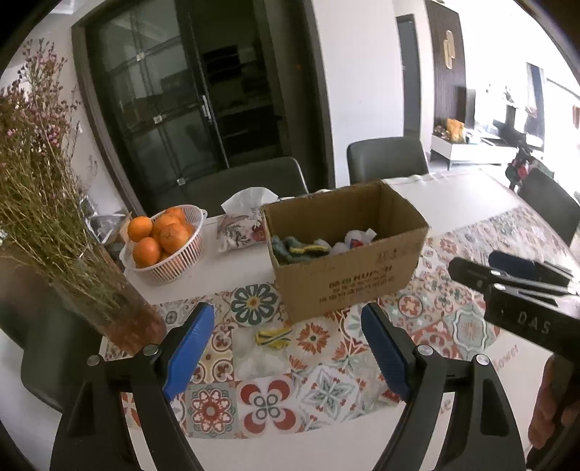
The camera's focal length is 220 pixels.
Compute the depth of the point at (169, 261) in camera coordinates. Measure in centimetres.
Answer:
44.6 cm
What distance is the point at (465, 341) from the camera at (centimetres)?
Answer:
26.7 cm
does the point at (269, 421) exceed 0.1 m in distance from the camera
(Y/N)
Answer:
Y
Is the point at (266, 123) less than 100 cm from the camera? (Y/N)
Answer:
N
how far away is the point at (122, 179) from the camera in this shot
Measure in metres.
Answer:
1.244 m
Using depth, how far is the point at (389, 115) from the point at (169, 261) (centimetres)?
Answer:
161.5 cm
